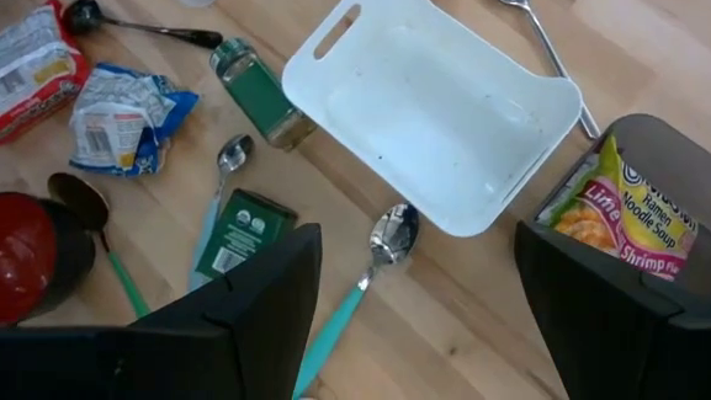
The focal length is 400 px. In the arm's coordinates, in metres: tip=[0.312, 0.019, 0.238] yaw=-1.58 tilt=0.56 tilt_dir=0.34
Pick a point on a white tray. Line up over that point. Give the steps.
White tray: pixel (429, 105)
Spot straight below the gripper: (461, 243)
Offset right in the picture ~ -0.026 m
Offset up in the picture ~ 0.125 m
Picture right, in the arm's axes = (cos(yaw), sin(yaw)) = (cos(-1.58), sin(-1.58)) = (-0.009, -1.000)
Picture up, in the arm's axes = (-sin(yaw), cos(yaw)) = (1.000, -0.009)
Move = offset right * picture right + offset up * picture up = -0.026 * (-0.009, -1.000) + 0.125 * (1.000, -0.009) = (0.125, 0.025) m
Target = tip + move = (0.312, 0.019) + (0.125, 0.025) = (0.437, 0.044) m
Length of the move = sqrt(0.125**2 + 0.025**2) = 0.127 m
Lined up to begin with (within 0.02 m)? 0.127 >= 0.02, so no
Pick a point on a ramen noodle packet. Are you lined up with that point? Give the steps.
Ramen noodle packet: pixel (626, 220)
Spot straight below the gripper: (461, 243)
Offset right in the picture ~ 0.111 m
Offset up in the picture ~ 0.015 m
Picture right, in the arm's axes = (cos(yaw), sin(yaw)) = (cos(-1.58), sin(-1.58)) = (-0.009, -1.000)
Picture up, in the arm's axes = (-sin(yaw), cos(yaw)) = (1.000, -0.009)
Move = offset right * picture right + offset up * picture up = 0.111 * (-0.009, -1.000) + 0.015 * (1.000, -0.009) = (0.014, -0.111) m
Target = tip + move = (0.312, 0.019) + (0.014, -0.111) = (0.326, -0.092) m
Length of the move = sqrt(0.014**2 + (-0.111)**2) = 0.112 m
Lined up (within 0.02 m)? 0.112 >= 0.02, so no
